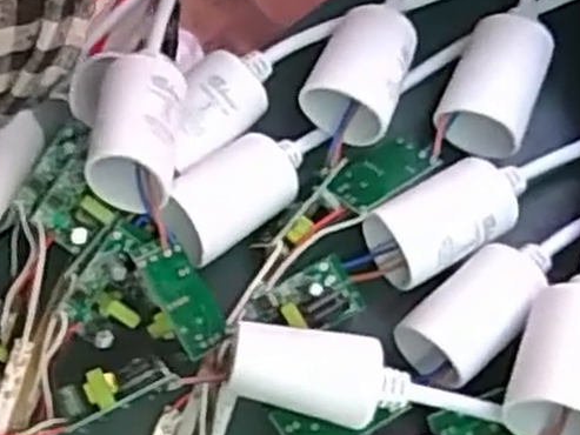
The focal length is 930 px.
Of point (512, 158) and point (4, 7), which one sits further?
point (512, 158)

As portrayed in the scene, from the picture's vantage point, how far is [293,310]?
29.8 cm

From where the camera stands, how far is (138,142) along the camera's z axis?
27.5 cm

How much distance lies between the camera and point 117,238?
0.953 feet

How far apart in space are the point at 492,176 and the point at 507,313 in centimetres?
4.6

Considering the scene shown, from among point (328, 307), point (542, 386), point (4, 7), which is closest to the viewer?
point (4, 7)

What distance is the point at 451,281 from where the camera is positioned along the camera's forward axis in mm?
314

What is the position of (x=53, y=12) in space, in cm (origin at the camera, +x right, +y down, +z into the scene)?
(-6.0, -5.3, 23.5)

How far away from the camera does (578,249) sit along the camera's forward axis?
1.040 ft

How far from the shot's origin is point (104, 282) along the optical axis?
289mm

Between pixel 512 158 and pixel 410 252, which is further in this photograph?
pixel 512 158

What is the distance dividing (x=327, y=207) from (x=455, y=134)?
0.170 feet

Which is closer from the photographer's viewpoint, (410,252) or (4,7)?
(4,7)

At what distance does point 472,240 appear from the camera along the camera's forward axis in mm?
313

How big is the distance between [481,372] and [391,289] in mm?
44

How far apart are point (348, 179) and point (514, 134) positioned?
0.056 meters

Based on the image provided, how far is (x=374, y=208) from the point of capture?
1.020 feet

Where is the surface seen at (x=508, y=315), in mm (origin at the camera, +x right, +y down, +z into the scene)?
(66, 31, 302)

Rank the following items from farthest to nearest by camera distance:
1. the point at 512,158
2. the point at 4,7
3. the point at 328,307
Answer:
the point at 512,158, the point at 328,307, the point at 4,7

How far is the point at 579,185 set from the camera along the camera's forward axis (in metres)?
0.341

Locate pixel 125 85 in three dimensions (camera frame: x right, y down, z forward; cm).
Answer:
(-5.0, -4.0, 28.0)

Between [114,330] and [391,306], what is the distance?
0.096 meters
